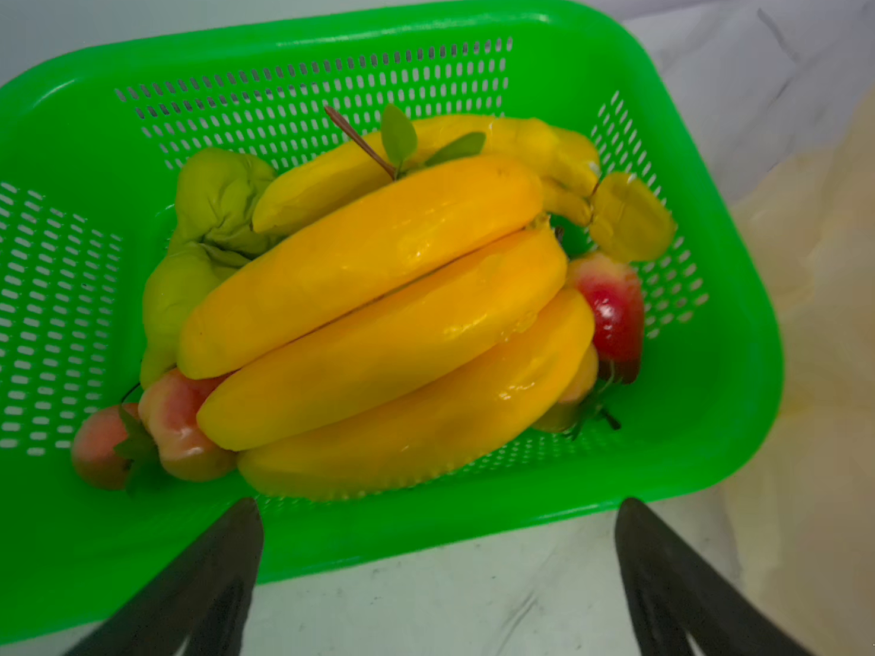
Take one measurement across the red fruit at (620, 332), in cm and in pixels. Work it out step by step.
Actual size ≈ 6.8 cm
Opposite edges: (593, 252), (636, 376)
Size in pixels = √((636 − 593)² + (376 − 252)²) = 131 px
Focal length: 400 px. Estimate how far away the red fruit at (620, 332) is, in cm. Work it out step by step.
Depth = focal length × actual size ÷ size in pixels = 400 × 6.8 ÷ 131 = 20.8 cm
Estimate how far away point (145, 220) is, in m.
0.286
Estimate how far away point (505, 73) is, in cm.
27.4
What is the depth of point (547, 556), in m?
0.224
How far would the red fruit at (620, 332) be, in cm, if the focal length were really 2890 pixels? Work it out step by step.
Depth = focal length × actual size ÷ size in pixels = 2890 × 6.8 ÷ 131 = 150.0 cm
